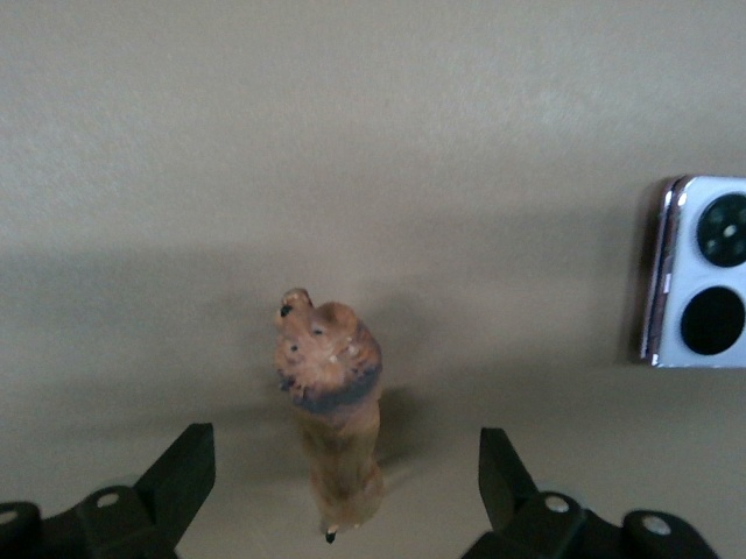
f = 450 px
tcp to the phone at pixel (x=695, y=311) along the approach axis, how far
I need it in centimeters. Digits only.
3.2
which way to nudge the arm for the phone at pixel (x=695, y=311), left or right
right
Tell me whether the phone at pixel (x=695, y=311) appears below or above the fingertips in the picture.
above
